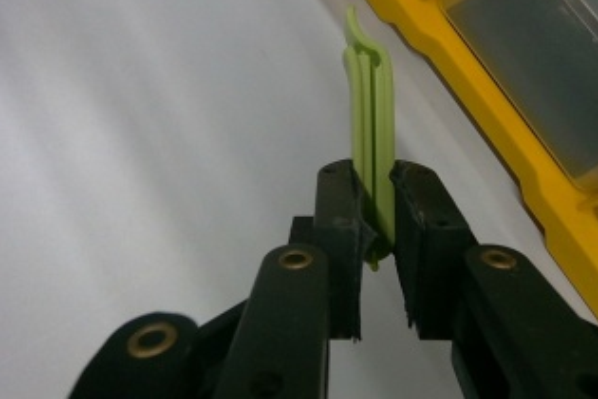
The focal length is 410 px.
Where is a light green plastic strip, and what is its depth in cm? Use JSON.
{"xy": [371, 133], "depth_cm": 8.6}
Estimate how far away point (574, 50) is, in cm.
15.1
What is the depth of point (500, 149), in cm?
19.8
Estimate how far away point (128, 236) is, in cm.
17.3
